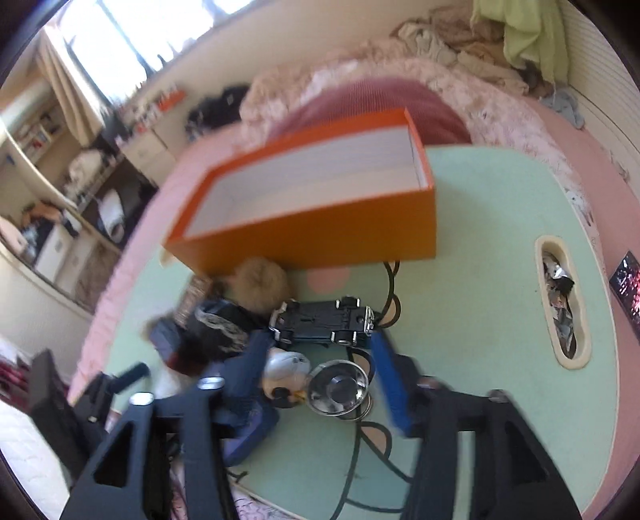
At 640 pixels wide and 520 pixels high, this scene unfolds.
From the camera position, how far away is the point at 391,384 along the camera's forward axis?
0.08 metres

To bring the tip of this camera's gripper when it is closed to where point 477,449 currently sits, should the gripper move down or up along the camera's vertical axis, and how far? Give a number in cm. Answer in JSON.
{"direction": "down", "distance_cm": 2.2}

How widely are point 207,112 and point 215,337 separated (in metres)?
1.38

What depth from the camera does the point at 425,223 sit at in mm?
146

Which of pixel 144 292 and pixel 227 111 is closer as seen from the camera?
pixel 144 292

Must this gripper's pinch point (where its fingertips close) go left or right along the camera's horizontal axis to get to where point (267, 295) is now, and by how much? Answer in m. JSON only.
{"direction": "left", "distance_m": 0.039}

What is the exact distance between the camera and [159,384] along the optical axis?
0.20 metres

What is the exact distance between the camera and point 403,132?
0.685 feet

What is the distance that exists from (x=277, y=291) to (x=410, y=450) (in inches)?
5.68

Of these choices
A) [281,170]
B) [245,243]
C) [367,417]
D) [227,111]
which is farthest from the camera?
[227,111]

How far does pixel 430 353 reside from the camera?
0.14 m

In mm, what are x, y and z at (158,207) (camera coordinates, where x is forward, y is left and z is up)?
(861, 681, 265)

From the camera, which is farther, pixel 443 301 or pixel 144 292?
pixel 144 292

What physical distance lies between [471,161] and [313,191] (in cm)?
18.3

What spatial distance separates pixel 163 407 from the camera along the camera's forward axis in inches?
2.43

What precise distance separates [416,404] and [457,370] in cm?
8.0

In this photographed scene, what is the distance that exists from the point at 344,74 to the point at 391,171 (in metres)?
0.41

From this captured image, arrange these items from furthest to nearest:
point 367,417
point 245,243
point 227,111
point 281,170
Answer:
point 227,111
point 281,170
point 245,243
point 367,417

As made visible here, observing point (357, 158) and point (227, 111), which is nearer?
point (357, 158)

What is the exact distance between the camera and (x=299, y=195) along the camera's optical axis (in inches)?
10.76

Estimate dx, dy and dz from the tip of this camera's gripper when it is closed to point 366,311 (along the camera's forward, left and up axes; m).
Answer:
(0.026, -0.030, 0.010)

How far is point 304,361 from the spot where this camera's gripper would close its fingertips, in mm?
27

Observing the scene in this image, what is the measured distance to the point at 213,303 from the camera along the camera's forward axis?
17.6 cm

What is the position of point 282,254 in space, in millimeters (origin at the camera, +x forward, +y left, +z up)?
(195, 29, 13)

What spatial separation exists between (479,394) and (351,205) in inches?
5.59

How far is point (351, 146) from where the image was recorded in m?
0.23

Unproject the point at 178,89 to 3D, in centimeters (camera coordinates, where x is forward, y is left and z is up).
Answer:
(100.4, 85.4, 110.2)
